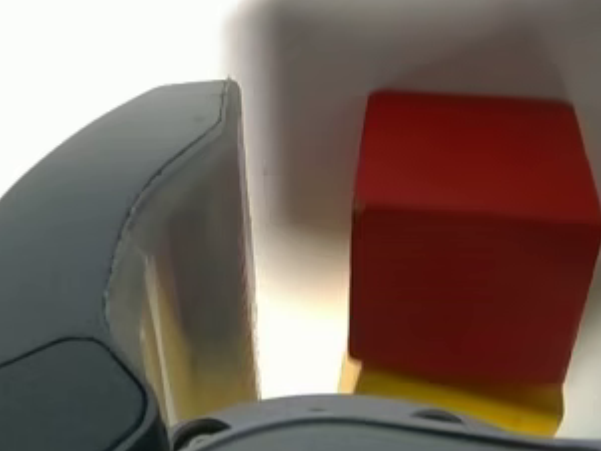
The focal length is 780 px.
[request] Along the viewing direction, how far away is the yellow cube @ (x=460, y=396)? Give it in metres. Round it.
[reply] 0.15m
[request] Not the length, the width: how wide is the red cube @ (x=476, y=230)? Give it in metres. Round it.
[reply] 0.04m
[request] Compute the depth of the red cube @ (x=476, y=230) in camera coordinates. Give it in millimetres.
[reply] 130mm
